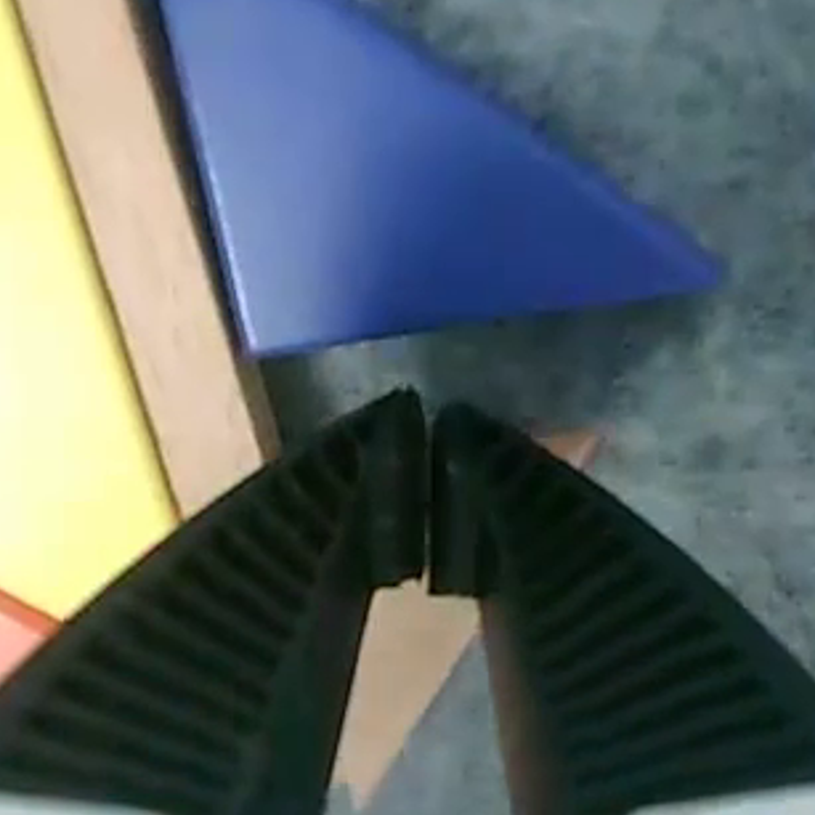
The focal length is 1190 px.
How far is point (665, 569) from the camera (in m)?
0.101
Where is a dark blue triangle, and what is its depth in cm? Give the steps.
Position in the image: (386, 200)
Edge pixels: (240, 325), (431, 58)
Size in the image = sqrt((431 - 240)**2 + (325 - 58)**2) = 328 px
True size ~ 3.3 cm
Depth = focal length * true size / size in the image = 1190 * 3.3 / 328 = 12.0 cm
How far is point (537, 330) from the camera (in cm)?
12.6
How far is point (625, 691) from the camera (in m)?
0.089
